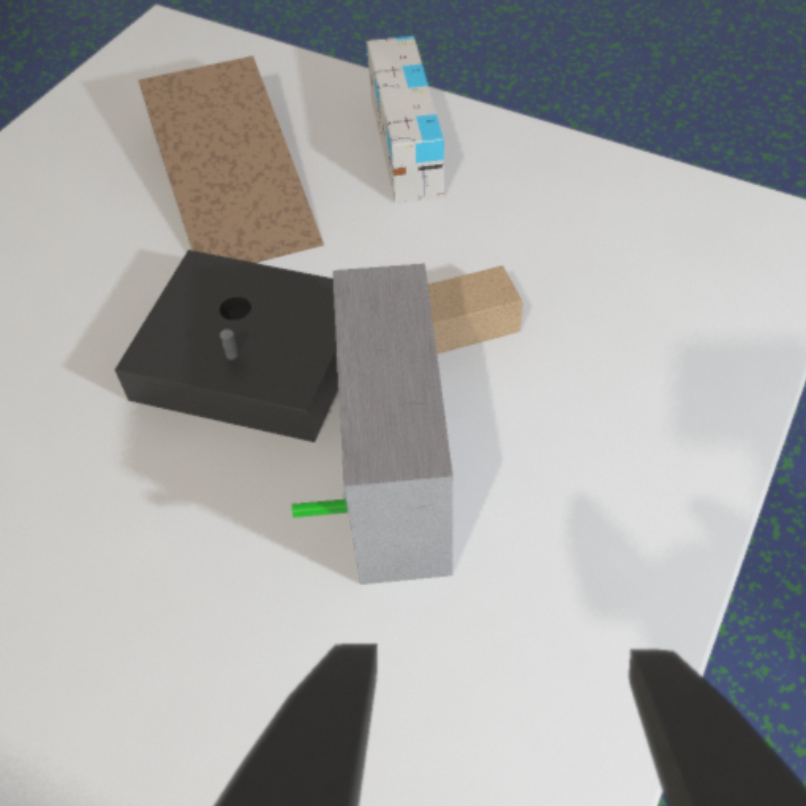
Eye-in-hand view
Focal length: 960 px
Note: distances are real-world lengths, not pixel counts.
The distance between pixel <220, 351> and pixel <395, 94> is 7.9 inches.
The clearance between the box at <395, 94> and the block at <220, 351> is 3.6 inches.
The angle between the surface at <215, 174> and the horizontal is 14 degrees.
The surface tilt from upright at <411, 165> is 0 degrees.
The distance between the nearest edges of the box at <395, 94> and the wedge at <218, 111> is 2.0 inches.
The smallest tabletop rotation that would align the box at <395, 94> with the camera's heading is 6 degrees.
